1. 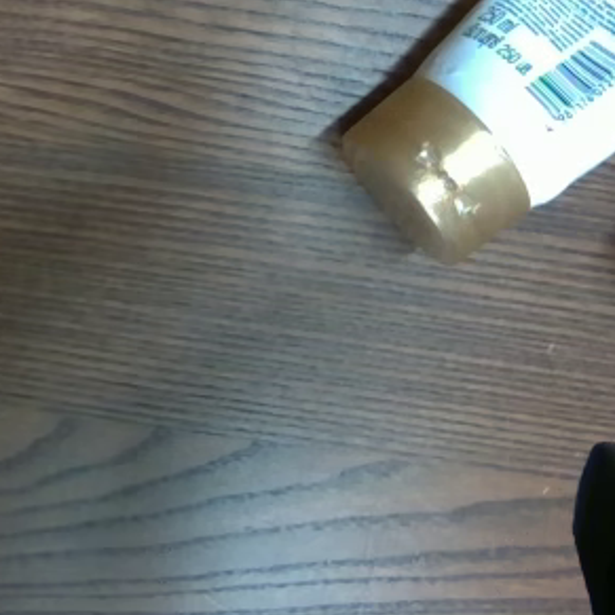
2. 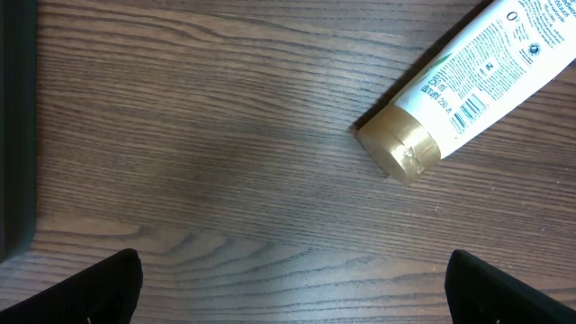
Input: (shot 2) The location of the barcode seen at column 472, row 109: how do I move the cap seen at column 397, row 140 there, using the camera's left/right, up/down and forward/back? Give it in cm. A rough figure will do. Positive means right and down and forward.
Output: 4, -2, 0
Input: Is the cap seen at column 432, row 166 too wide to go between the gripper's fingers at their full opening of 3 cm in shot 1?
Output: Yes.
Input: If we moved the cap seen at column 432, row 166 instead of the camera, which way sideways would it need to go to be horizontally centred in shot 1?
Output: left
